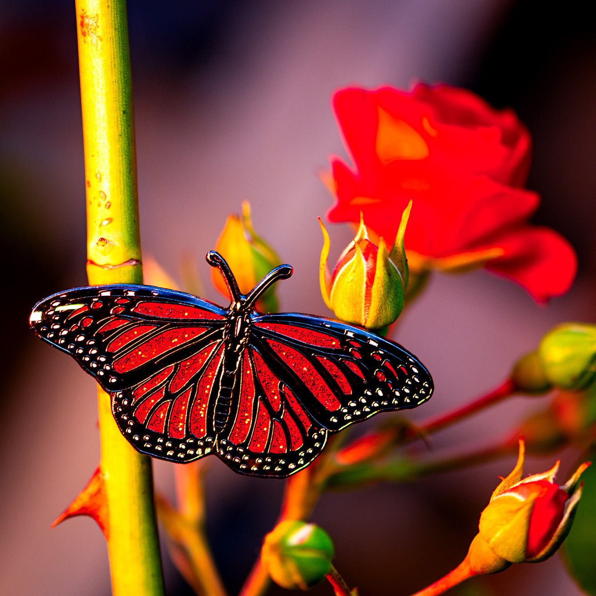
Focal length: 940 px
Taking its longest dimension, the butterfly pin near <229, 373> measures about 4 cm.
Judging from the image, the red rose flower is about 4 cm long.
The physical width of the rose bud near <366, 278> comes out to 1 cm.
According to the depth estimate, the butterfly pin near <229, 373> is 10 cm from the camera.
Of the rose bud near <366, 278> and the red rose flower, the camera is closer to the rose bud.
